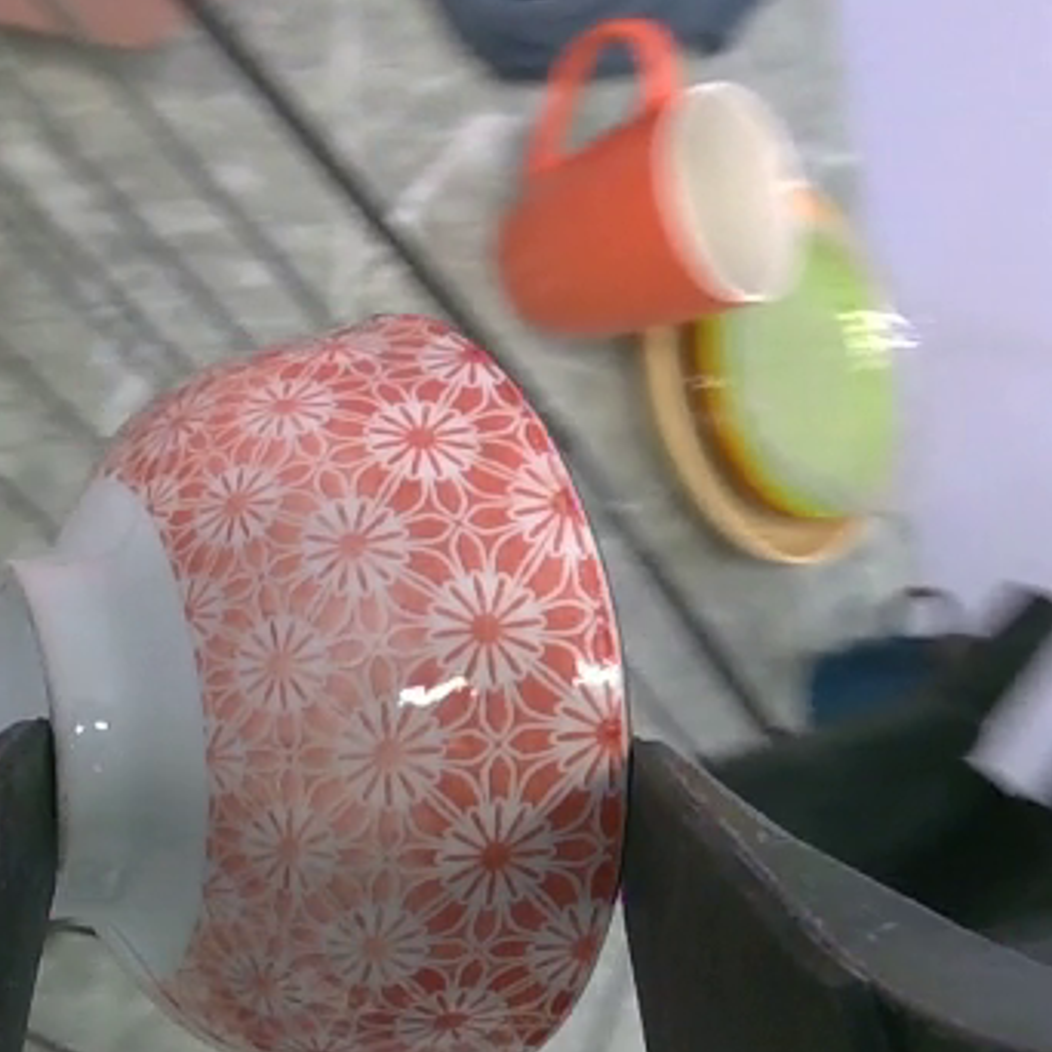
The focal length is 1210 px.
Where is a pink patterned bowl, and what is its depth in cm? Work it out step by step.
Location: (315, 632)
Endpoints: (63, 817), (615, 633)
Apparent span = √((615 - 63)² + (817 - 633)²) = 582 px
Real span ≈ 6.6 cm
Depth = focal length · real span / apparent span = 1210 · 6.6 / 582 = 13.7 cm
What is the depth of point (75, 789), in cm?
13.7
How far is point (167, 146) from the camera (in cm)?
41.5
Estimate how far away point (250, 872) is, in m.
0.132
